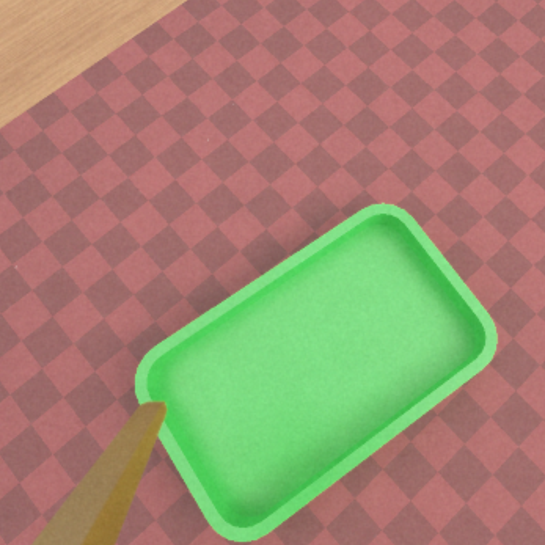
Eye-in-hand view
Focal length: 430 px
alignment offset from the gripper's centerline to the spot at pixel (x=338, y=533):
Left by 0.5 cm and down by 13.7 cm.
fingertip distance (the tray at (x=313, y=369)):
12.3 cm.
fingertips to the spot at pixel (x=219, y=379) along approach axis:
9.1 cm.
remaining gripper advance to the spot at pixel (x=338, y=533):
4.2 cm.
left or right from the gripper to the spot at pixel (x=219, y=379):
Left.
